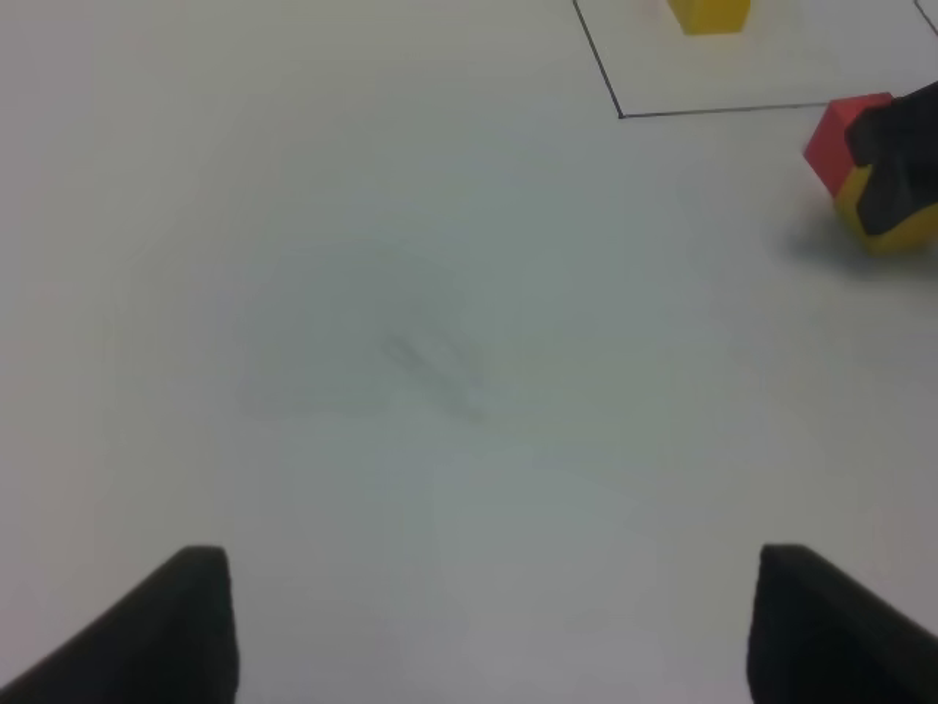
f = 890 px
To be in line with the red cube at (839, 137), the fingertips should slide 176 mm to the right.
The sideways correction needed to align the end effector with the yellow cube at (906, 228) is 202 mm to the right.
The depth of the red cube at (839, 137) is 441 mm.
